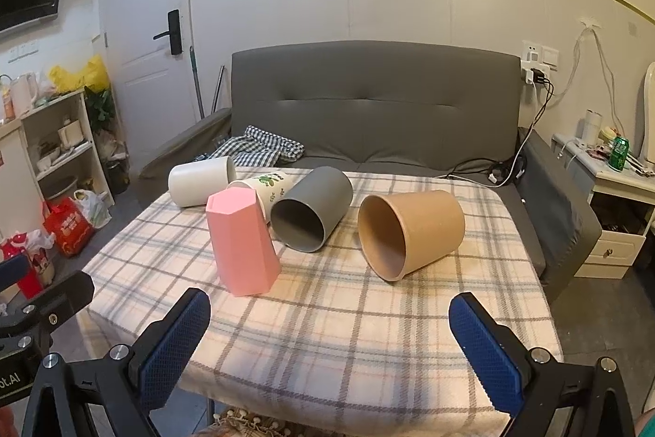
- A list sorted from nearest to farthest from the camera puts the white cup at pixel (198,179) before the pink hexagonal cup at pixel (243,243). Is that order correct or wrong?
[1] correct
[2] wrong
- 2
- If the brown cup at pixel (408,233) were pushed sideways until it fit snugly against the pink hexagonal cup at pixel (243,243), which way would it travel in the photo, right or left?
[1] left
[2] right
- 1
- If someone who confuses left with right were asked to point at the object on the left here, which would they point at, the brown cup at pixel (408,233) or the pink hexagonal cup at pixel (243,243)?
[1] the brown cup
[2] the pink hexagonal cup
- 1
